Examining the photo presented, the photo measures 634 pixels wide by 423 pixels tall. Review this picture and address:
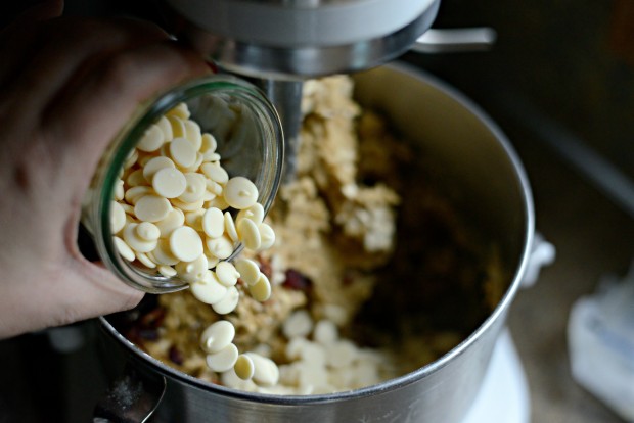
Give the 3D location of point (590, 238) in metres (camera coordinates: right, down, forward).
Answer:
(0.34, 0.03, 0.94)

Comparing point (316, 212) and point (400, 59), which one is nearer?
point (316, 212)

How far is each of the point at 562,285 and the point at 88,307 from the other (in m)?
0.65

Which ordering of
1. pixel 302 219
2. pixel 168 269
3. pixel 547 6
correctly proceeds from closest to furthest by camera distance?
pixel 168 269 → pixel 302 219 → pixel 547 6

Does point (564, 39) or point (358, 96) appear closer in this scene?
point (358, 96)

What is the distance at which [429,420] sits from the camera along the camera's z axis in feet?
1.70

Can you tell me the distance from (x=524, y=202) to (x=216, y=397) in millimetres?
270

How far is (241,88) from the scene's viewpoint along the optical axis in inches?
15.6

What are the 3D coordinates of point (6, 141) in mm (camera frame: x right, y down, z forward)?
(-148, -34, 369)

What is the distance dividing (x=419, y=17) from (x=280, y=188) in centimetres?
25

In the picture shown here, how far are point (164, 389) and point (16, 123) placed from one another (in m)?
0.18

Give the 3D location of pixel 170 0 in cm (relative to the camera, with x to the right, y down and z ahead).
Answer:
(-7, -10, 37)

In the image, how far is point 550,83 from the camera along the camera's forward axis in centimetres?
97

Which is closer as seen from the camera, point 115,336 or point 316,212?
point 115,336

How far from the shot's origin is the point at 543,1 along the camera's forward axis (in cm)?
92

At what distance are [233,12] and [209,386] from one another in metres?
0.21

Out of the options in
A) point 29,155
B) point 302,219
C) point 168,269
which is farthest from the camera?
point 302,219

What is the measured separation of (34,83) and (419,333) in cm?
44

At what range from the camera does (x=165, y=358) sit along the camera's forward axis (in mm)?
531

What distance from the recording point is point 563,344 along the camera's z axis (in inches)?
34.6

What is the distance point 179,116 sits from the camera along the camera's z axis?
0.44m

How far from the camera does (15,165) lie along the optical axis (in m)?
0.37

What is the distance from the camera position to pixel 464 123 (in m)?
0.65
